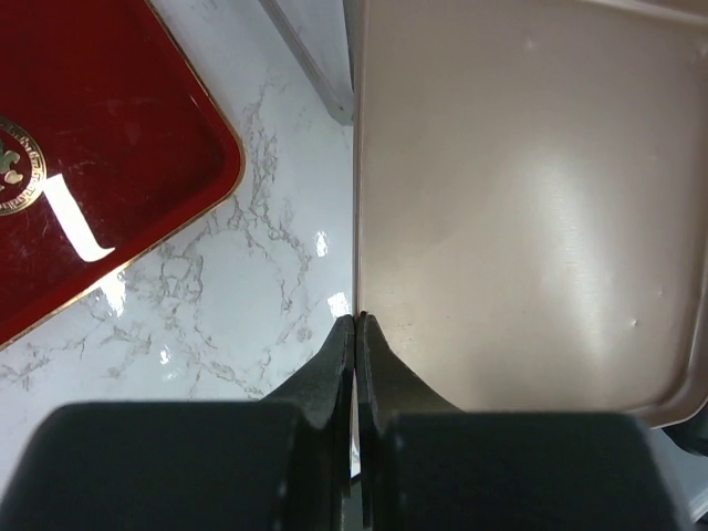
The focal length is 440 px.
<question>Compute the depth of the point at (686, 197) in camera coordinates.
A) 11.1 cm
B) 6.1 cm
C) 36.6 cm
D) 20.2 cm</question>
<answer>D) 20.2 cm</answer>
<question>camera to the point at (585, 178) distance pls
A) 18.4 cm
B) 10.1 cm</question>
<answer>A) 18.4 cm</answer>
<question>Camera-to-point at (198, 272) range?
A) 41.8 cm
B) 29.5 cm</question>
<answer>B) 29.5 cm</answer>
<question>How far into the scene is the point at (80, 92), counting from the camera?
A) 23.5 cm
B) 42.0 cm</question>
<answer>A) 23.5 cm</answer>
